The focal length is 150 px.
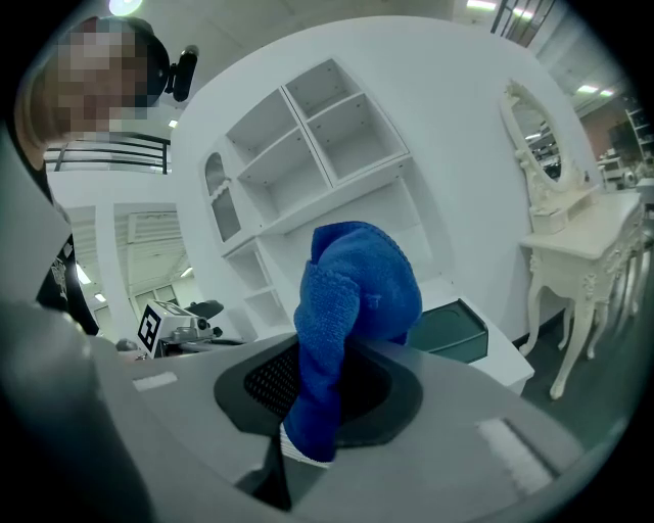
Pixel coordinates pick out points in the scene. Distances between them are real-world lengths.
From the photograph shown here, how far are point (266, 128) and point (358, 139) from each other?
0.54m

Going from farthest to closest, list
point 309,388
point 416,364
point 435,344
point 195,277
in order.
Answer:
point 195,277
point 435,344
point 309,388
point 416,364

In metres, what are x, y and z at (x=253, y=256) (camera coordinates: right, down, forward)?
(-0.452, -0.002, 0.931)

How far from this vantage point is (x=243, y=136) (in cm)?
70.1

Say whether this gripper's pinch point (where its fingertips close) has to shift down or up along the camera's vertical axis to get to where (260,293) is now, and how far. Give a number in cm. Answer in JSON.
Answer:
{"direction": "down", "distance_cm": 13.0}

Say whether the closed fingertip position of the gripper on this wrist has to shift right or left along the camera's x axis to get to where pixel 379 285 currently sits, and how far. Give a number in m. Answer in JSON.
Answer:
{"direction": "right", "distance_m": 0.042}

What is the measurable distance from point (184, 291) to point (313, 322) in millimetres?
5436

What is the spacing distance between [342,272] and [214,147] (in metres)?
1.08

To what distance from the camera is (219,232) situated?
74.3cm

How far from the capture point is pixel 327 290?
0.08m

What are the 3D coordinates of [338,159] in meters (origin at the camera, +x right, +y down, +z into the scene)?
(0.070, -0.500, 0.714)

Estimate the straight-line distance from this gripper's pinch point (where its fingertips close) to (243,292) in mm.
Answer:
844

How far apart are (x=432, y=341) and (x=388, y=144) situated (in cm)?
68.5

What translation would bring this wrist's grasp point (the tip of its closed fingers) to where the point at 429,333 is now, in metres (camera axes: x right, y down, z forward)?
(0.242, 0.119, 0.181)

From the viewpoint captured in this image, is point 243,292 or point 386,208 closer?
point 386,208

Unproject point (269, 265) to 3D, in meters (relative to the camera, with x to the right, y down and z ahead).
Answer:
(-0.260, 0.036, 0.693)

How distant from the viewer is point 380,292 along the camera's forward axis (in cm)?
9.5

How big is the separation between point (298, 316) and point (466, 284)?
0.61 meters

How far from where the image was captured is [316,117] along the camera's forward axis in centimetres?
48.7

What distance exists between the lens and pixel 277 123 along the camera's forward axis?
71.4 centimetres

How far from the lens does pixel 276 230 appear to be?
73.0cm

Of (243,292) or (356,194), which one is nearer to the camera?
(356,194)

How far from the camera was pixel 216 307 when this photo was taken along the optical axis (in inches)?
38.77

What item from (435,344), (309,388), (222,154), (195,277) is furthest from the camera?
(195,277)

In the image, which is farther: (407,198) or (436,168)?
(407,198)

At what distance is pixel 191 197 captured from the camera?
1223 mm

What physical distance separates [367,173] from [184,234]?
1951mm
